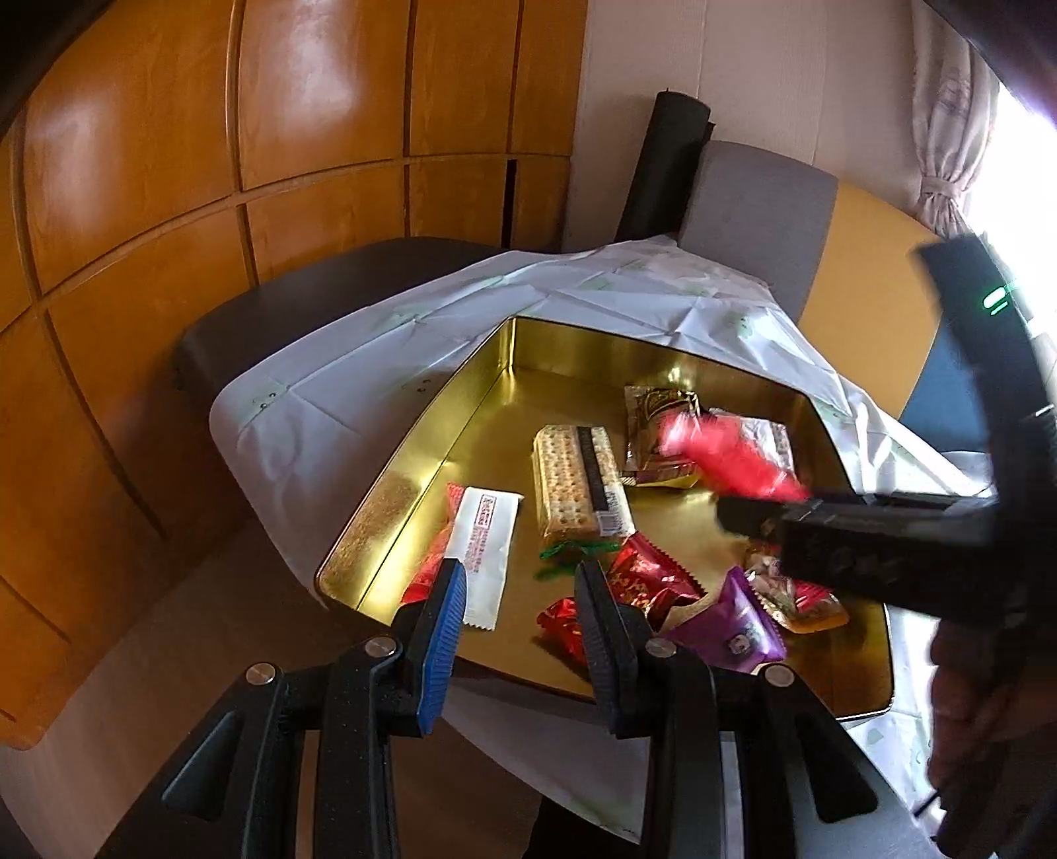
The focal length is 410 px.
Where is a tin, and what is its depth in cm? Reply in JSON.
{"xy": [422, 436], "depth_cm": 22.8}
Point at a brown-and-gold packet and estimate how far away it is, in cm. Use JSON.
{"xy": [652, 430], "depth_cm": 27.0}
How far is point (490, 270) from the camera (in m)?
0.547
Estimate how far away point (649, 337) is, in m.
0.421
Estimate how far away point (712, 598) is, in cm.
20.1
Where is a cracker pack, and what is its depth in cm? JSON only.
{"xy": [581, 486], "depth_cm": 23.6}
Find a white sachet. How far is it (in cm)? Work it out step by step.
Location: (485, 549)
Edges: (445, 551), (507, 563)
Span in pixels = √((507 - 445)² + (563 - 551)²) = 63 px
Physical span ≈ 3.2 cm
Distance from the camera = focal length · physical span / span in pixels = 410 · 3.2 / 63 = 20.8 cm
